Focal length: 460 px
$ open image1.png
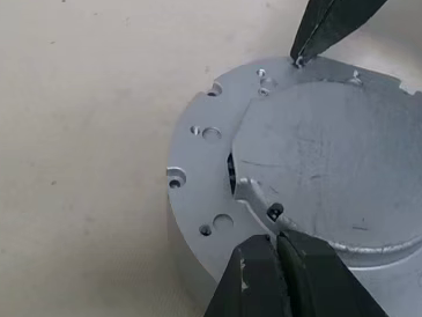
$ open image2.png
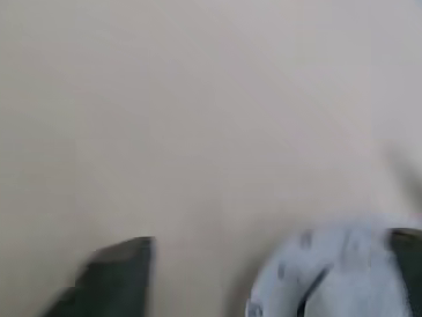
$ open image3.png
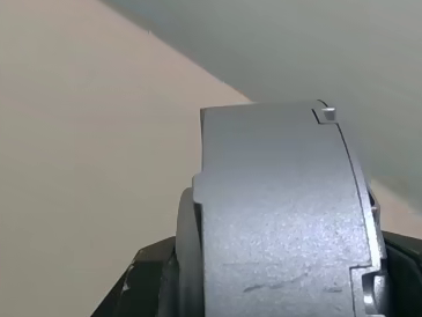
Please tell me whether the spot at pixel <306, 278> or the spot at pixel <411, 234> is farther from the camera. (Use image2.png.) the spot at pixel <306, 278>
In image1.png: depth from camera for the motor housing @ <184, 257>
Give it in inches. about 4.4 inches
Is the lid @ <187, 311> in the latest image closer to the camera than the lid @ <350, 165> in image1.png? yes
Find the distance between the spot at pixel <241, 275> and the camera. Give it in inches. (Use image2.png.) about 6.9 inches
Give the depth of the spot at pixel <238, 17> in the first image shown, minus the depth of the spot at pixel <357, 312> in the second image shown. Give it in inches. 1.6 inches
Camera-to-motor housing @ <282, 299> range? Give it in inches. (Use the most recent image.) about 2.9 inches
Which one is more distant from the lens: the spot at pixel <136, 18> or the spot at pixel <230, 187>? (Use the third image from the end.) the spot at pixel <136, 18>
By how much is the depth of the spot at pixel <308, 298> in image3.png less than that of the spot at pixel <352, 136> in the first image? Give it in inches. 1.9 inches
